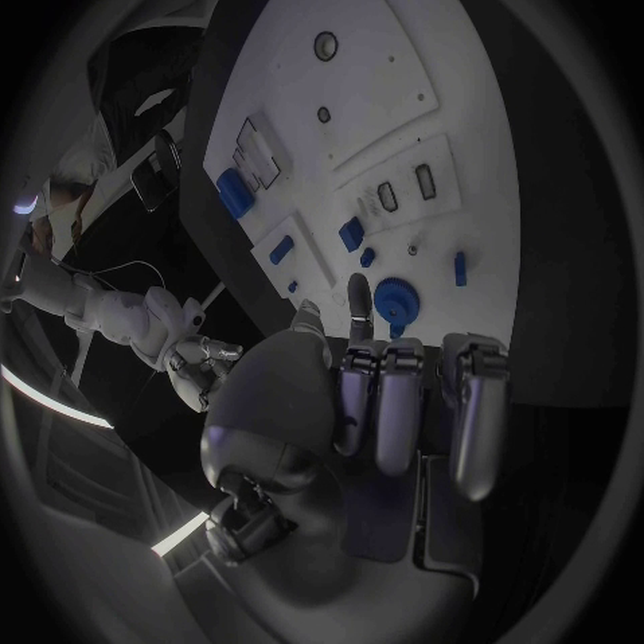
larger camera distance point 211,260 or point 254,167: Point 211,260
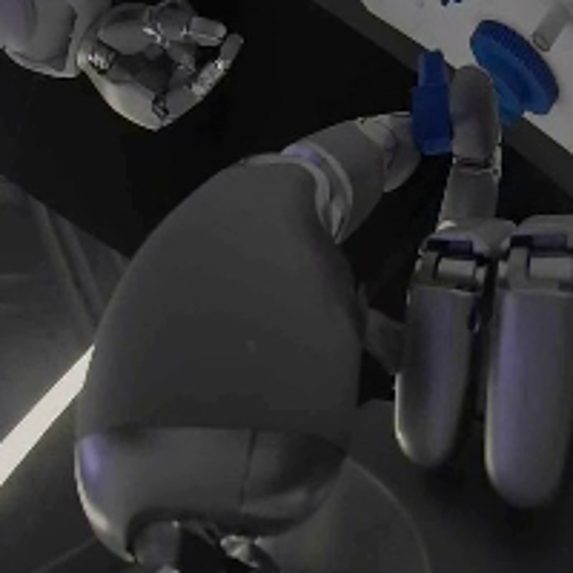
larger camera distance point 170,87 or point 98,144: Point 98,144
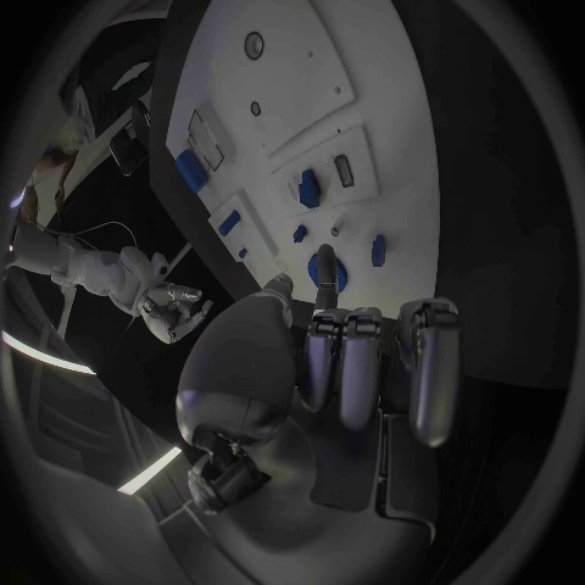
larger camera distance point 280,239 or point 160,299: Point 160,299
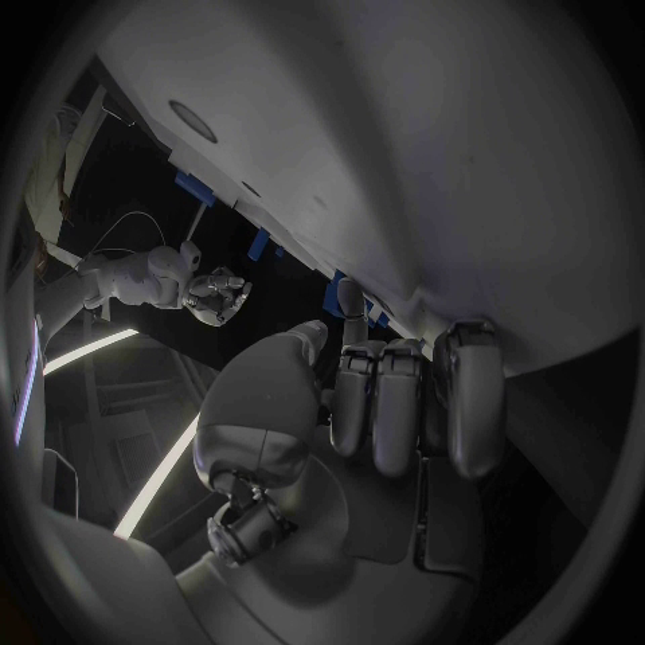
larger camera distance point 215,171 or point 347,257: Point 215,171
